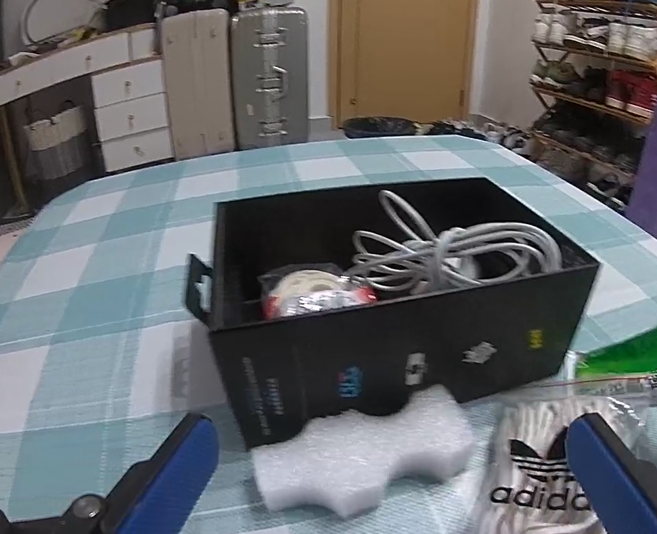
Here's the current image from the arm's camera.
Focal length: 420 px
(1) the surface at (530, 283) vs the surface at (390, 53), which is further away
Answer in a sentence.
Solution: Given the surface at (530, 283) and the surface at (390, 53), the farther one from the lens is the surface at (390, 53).
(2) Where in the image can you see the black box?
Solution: (396, 347)
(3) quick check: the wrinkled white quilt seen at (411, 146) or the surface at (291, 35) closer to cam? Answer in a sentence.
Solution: I'd need a view that shows the wrinkled white quilt, and this one doesn't.
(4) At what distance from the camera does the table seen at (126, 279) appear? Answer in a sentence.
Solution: The camera sees the table seen at (126, 279) at a depth of 12.1 in.
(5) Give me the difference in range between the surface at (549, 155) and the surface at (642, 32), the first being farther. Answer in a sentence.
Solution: The distance from the camera to the surface at (549, 155) exceeds that to the surface at (642, 32) by 29.8 in.
